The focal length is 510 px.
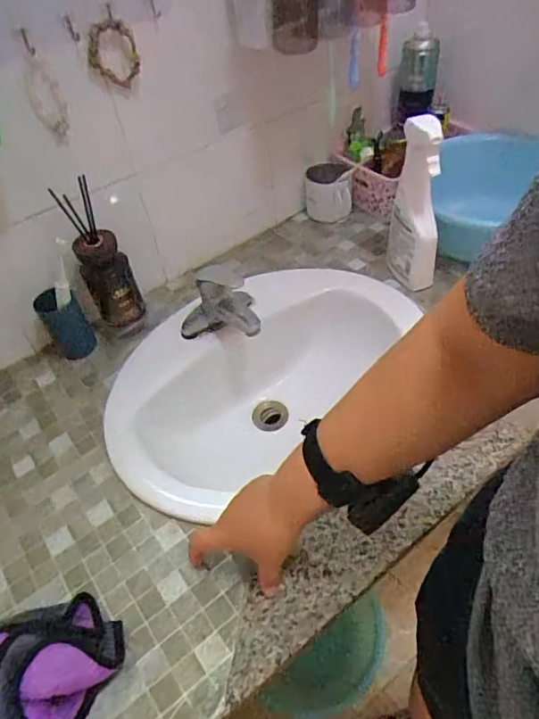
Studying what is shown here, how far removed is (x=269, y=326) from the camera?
2.645ft

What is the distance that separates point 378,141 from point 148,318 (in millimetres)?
490

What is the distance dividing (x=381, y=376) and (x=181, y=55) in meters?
0.695

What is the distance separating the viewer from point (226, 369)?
79.8 cm

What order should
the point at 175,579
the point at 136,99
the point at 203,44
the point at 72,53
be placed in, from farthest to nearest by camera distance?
the point at 203,44, the point at 136,99, the point at 72,53, the point at 175,579

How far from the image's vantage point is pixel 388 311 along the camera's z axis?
805mm

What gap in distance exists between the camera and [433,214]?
0.716 metres

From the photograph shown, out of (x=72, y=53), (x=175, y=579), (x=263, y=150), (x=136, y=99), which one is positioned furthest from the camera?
(x=263, y=150)

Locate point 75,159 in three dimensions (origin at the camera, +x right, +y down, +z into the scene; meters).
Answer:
(-0.263, -0.272, 0.686)

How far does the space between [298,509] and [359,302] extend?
0.455 m

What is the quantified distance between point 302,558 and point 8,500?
1.217 ft

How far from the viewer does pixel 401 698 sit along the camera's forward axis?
96.6cm

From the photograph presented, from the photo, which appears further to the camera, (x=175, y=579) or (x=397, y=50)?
(x=397, y=50)

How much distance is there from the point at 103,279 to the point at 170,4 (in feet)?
1.306

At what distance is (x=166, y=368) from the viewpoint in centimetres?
75.5

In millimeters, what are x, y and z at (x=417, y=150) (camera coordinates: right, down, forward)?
(191, -271, 654)

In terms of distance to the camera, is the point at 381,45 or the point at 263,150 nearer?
the point at 381,45

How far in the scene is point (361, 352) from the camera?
0.826 m

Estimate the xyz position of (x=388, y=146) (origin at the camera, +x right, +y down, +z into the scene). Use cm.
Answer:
(20.7, -37.0, 87.9)

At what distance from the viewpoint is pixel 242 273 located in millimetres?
847

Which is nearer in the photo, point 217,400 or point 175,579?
point 175,579

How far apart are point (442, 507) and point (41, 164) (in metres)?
0.651

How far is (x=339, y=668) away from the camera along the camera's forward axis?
1017 mm
